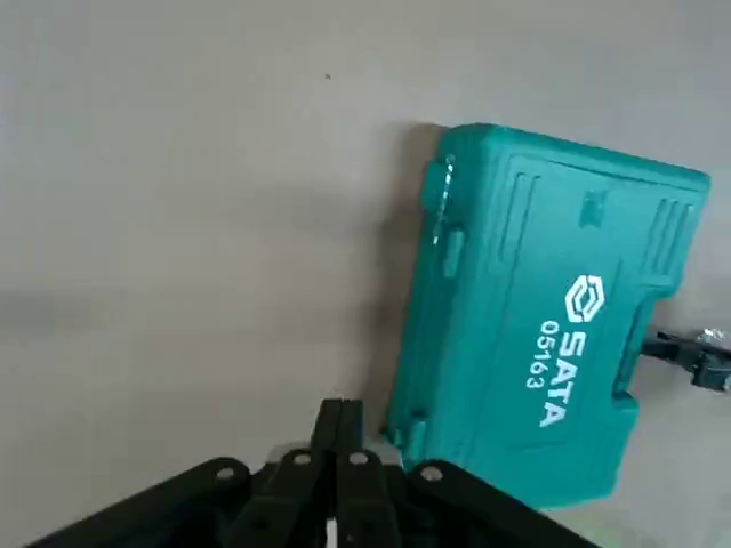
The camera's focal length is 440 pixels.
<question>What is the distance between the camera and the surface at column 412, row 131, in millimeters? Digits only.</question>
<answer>348</answer>
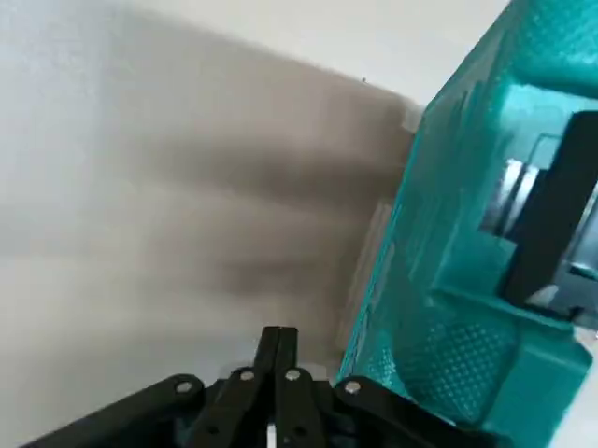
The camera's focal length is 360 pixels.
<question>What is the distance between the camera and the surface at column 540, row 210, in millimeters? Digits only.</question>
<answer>111</answer>
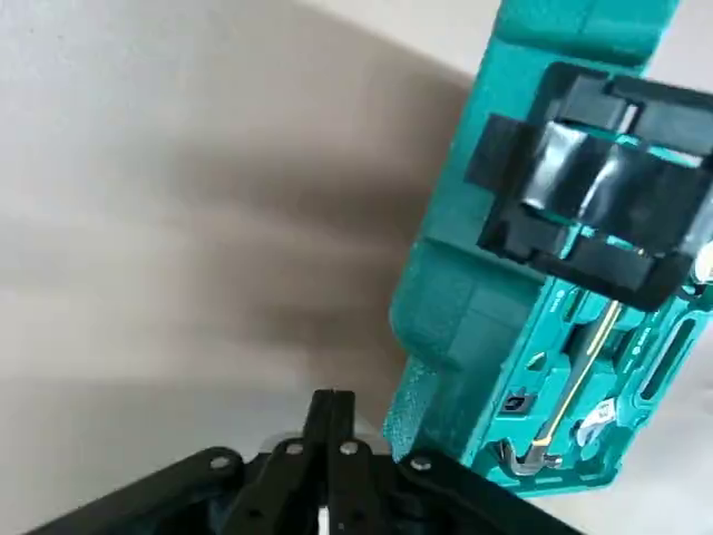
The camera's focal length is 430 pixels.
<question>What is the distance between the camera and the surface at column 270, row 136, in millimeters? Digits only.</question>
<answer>247</answer>
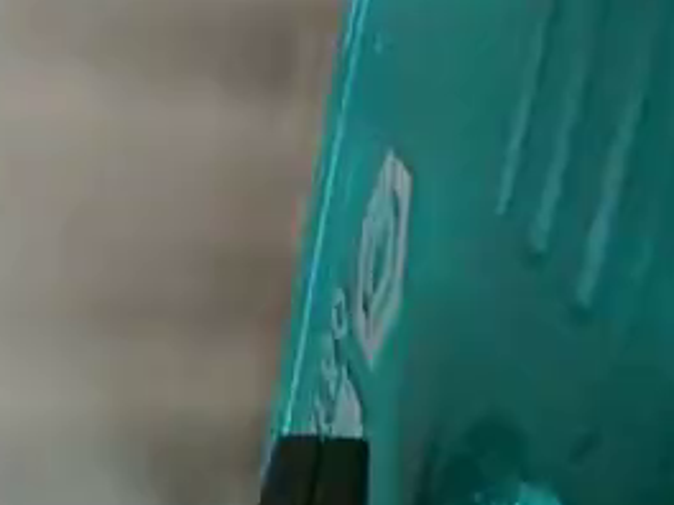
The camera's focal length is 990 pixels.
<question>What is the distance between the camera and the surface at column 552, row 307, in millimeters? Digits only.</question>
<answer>151</answer>
